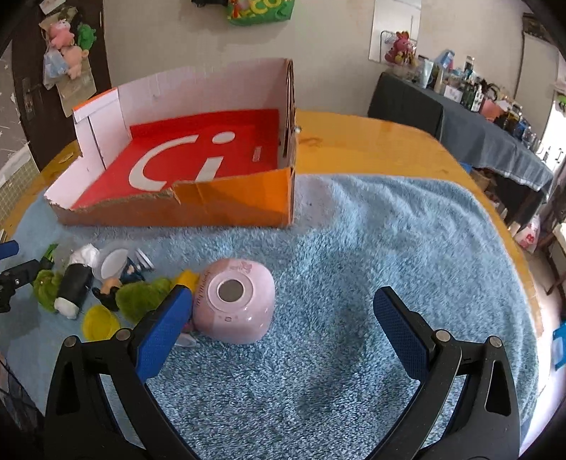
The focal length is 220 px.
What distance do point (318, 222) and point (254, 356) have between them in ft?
0.356

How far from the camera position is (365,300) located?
12.7 cm

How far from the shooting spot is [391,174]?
231mm

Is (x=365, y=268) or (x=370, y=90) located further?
(x=370, y=90)

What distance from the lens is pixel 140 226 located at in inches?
6.15

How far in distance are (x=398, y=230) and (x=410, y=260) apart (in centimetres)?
3.0

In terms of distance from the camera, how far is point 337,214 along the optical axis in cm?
17.5

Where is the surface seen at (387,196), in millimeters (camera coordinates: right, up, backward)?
(98, 32, -187)

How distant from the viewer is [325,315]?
125mm

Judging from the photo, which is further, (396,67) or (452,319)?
(396,67)

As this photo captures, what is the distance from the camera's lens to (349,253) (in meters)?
0.152

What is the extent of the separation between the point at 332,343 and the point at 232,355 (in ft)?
0.191

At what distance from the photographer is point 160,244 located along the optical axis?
0.148m

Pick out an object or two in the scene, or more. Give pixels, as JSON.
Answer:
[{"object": "pink rounded gadget", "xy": [235, 300]}, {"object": "wooden table", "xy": [373, 140]}]

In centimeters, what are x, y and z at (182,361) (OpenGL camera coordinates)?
(-5.9, -7.7, -10.1)

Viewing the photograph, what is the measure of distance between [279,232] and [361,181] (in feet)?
0.324

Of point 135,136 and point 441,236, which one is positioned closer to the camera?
point 441,236

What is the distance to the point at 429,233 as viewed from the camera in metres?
0.158
